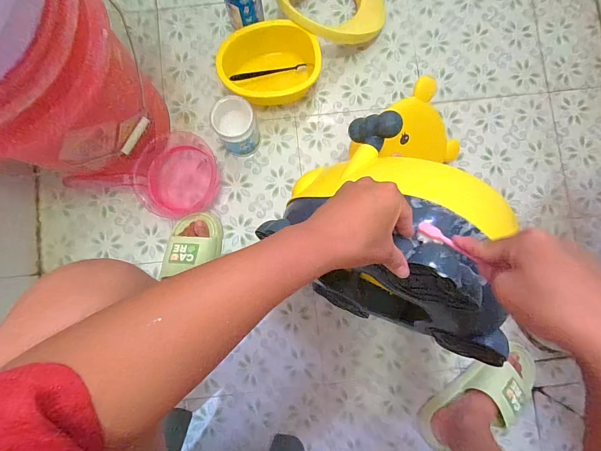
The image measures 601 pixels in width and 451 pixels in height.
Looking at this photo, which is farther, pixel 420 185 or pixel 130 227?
pixel 130 227

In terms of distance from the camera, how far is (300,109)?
0.73m

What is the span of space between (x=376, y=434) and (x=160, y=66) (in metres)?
0.97

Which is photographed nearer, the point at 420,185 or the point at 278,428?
the point at 420,185

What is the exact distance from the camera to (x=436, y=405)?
2.195 ft

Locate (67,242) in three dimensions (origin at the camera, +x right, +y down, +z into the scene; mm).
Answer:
(-514, 37, 691)

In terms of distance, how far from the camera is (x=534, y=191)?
727 millimetres

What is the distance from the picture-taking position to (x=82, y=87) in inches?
16.92

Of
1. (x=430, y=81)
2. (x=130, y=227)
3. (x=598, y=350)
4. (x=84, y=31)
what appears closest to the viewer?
(x=598, y=350)

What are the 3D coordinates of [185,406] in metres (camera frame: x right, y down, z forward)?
(-0.251, 0.393, 0.681)

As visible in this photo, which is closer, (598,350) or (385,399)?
(598,350)

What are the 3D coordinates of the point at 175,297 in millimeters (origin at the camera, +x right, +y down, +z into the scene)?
(-89, 51, 223)

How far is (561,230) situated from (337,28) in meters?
0.70

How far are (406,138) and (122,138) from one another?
52.8cm

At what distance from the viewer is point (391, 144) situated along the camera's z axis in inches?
23.58

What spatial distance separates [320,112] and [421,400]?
0.68 meters

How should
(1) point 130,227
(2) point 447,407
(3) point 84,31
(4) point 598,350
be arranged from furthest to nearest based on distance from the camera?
(1) point 130,227 → (2) point 447,407 → (3) point 84,31 → (4) point 598,350

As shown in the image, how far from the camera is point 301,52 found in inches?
27.95

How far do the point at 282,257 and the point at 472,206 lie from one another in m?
0.29

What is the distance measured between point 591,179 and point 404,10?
60.1 cm

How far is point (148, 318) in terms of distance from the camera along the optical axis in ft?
0.70

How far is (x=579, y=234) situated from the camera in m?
0.73

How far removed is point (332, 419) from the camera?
0.68 metres
